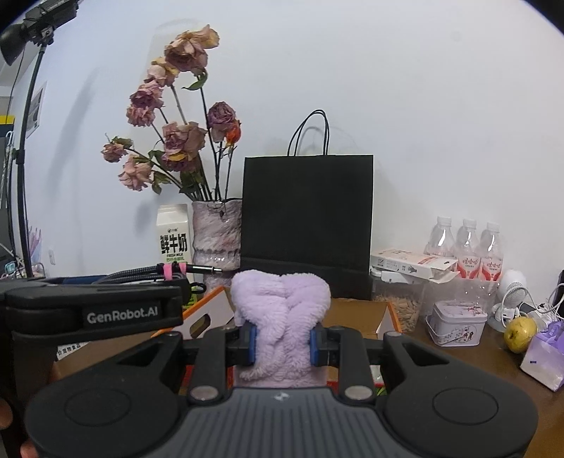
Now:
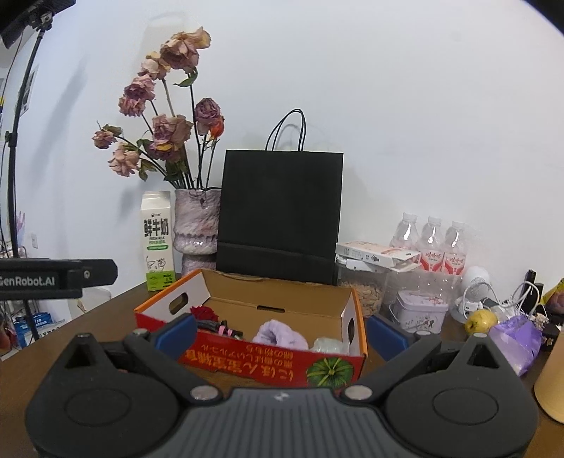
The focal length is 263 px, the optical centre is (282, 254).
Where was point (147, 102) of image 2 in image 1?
[156, 110]
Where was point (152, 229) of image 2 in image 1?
[169, 245]
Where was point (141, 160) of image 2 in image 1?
[154, 173]
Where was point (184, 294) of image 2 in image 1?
[206, 316]
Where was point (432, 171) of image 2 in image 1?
[464, 171]
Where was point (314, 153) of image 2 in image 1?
[341, 157]
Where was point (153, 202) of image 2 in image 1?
[169, 216]
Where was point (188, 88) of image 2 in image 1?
[198, 92]
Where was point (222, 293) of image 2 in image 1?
hidden
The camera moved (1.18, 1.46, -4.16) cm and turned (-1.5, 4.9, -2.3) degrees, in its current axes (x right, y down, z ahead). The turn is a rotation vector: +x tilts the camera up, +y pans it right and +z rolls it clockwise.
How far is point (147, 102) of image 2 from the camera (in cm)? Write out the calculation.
In image 1: (156, 110)
Lens distortion: too large to triangulate
Depth: about 64.2 cm
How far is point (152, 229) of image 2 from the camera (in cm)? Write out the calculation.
In image 1: (169, 245)
Lens distortion: too large to triangulate
Depth: about 53.9 cm
